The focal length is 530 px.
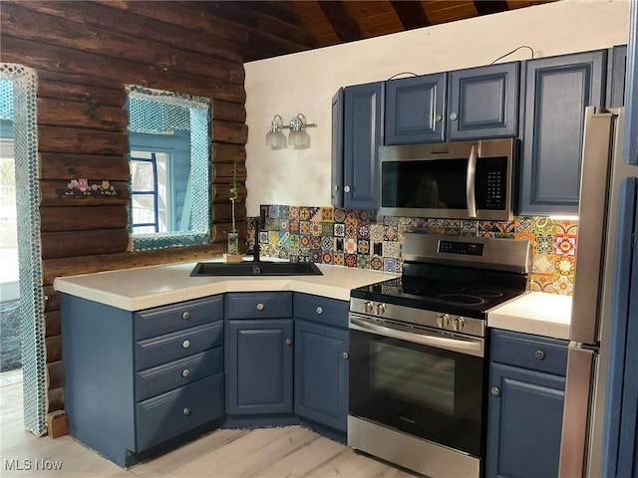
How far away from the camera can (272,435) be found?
301 cm

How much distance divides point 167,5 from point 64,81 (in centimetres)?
89

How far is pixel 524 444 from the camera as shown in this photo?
86.9 inches

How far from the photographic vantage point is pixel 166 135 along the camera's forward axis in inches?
151

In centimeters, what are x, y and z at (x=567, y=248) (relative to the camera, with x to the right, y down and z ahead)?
(122, 5, 258)

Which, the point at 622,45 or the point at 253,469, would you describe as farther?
the point at 253,469

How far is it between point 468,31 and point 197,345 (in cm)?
225

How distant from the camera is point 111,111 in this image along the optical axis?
10.2 feet

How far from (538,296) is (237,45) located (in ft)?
8.74

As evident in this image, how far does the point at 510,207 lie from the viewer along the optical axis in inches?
96.7

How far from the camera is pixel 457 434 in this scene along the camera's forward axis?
2359mm

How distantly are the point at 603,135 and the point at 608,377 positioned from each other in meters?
0.65

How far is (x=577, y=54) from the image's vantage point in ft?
7.47

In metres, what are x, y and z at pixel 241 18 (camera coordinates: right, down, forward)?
(-0.56, -1.60, 3.81)

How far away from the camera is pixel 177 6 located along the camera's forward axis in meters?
3.40

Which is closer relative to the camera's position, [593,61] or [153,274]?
[593,61]

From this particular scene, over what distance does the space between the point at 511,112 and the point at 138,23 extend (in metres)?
2.26

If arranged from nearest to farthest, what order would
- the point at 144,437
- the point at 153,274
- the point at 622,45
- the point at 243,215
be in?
the point at 622,45 → the point at 144,437 → the point at 153,274 → the point at 243,215

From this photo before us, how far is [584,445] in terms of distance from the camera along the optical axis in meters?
1.31

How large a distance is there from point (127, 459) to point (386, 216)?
1932mm

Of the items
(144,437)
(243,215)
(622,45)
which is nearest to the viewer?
(622,45)

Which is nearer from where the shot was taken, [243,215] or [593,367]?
[593,367]

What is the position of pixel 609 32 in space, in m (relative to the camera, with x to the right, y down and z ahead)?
(1.33, -0.95, 2.42)
